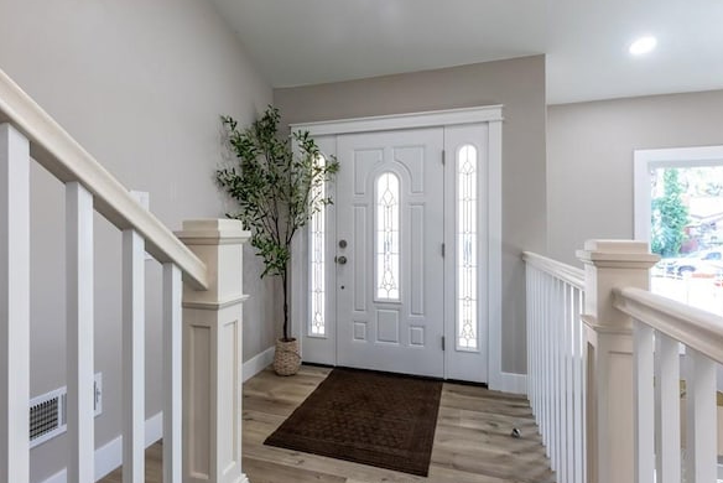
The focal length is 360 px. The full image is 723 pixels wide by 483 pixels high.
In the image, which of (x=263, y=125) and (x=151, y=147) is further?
(x=263, y=125)

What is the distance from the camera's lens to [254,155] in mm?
2752

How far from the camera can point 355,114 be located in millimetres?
2971

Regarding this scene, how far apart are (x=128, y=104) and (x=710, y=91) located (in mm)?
4496

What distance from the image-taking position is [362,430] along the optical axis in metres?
2.05

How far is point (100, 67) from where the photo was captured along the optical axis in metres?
1.68

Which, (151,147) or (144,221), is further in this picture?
(151,147)

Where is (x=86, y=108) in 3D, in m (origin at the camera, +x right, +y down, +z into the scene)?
(-1.27, -0.61, 1.61)

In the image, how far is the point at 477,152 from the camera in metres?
2.71

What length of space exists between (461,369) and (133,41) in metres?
2.98

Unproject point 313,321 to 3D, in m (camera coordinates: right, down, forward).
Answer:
(-0.42, 0.70, 3.12)

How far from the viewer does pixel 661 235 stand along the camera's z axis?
341 centimetres

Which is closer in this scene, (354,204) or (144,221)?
(144,221)

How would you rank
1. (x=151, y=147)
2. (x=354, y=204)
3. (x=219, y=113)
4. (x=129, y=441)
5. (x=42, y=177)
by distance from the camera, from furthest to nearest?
(x=354, y=204) > (x=219, y=113) > (x=151, y=147) > (x=42, y=177) > (x=129, y=441)

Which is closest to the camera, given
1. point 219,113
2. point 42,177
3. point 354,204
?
point 42,177

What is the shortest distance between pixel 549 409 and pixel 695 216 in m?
2.83

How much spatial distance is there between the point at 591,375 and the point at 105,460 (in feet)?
6.89

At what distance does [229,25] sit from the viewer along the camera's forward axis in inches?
103

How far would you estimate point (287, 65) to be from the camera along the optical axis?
291 cm

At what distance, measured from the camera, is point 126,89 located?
1.82 m

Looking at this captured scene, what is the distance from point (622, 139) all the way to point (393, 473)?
3498 millimetres

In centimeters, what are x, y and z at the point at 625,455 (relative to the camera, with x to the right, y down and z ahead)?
(68, 55, 94)

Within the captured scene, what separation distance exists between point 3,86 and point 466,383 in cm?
289
